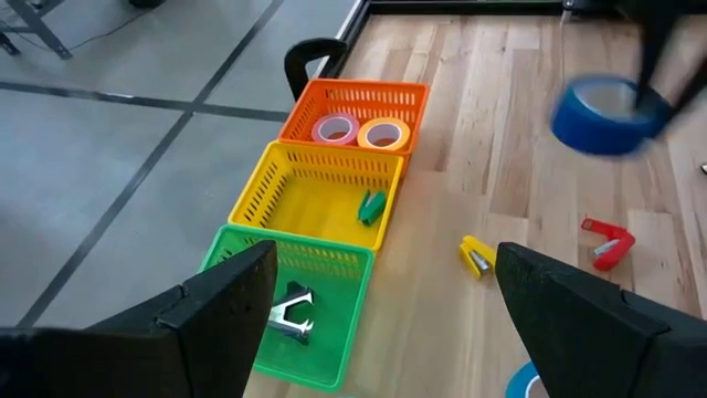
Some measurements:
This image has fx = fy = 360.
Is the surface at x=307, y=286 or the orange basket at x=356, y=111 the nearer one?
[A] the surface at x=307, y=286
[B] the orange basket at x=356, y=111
A
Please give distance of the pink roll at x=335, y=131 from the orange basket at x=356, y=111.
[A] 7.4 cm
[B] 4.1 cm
B
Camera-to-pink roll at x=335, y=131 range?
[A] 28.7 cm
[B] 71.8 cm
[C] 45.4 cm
C
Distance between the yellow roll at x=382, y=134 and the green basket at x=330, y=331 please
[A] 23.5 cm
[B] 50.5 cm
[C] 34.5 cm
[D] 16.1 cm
A
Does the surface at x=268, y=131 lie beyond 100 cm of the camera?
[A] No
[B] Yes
B
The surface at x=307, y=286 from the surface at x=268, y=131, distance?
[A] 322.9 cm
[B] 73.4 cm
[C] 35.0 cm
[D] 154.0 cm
D
